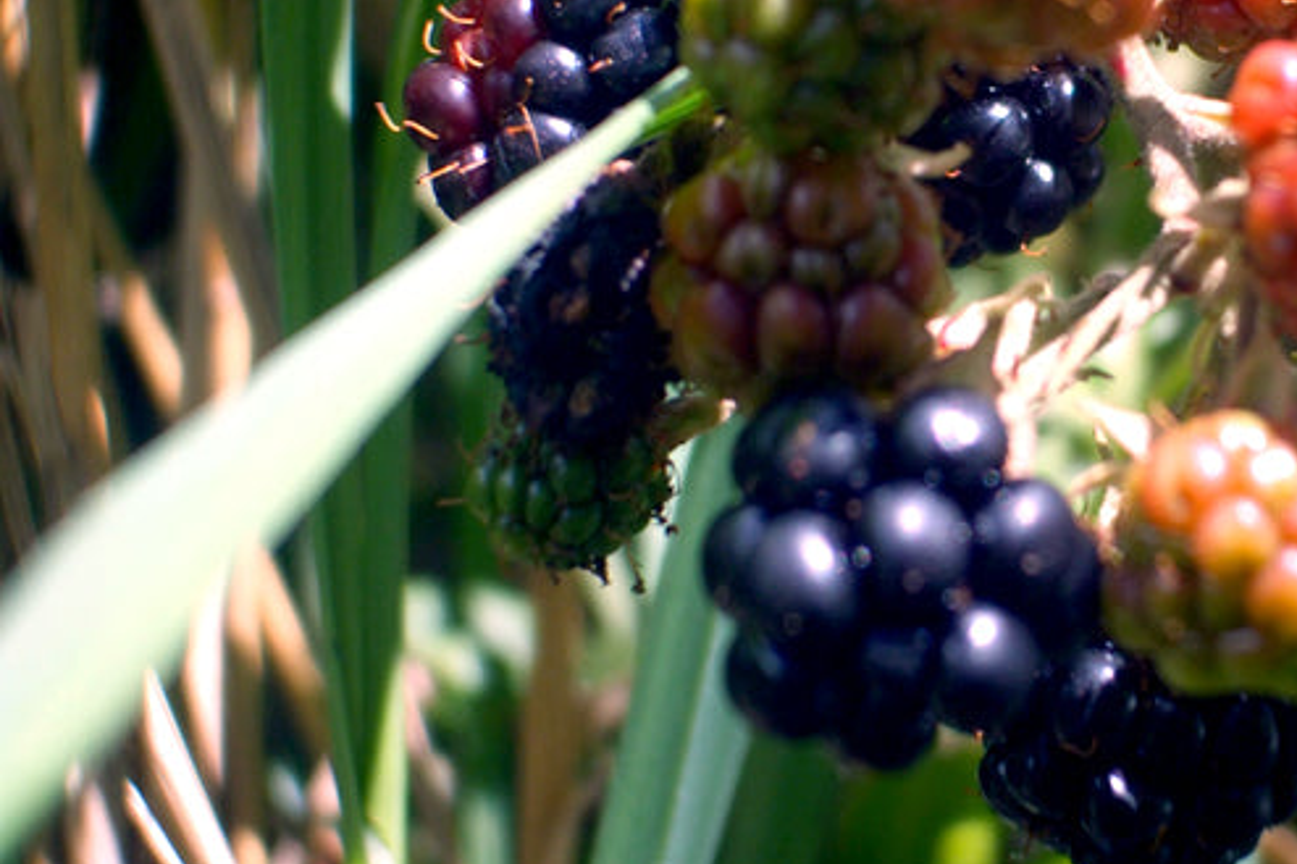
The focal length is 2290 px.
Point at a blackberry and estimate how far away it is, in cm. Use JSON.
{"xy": [891, 571], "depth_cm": 10.5}
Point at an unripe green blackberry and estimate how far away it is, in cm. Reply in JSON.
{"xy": [1253, 560], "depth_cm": 10.3}
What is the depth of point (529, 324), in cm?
12.4
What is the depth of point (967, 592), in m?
0.106
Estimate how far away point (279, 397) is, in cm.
9.2
